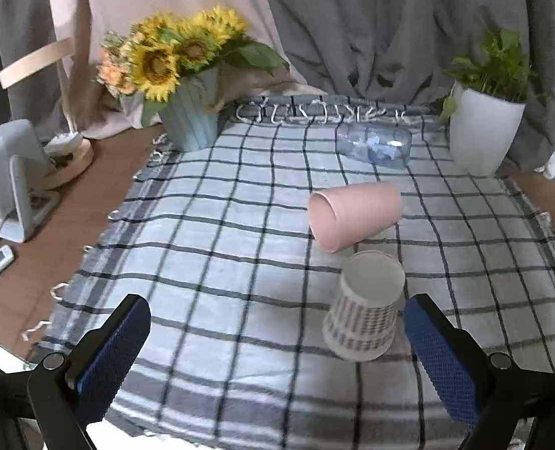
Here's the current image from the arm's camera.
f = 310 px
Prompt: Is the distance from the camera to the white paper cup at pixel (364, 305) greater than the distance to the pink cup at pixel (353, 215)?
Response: nope

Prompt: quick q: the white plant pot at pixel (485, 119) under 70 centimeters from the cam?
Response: yep

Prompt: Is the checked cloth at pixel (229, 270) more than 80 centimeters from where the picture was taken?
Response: nope

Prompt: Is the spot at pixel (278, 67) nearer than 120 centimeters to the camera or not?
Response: yep

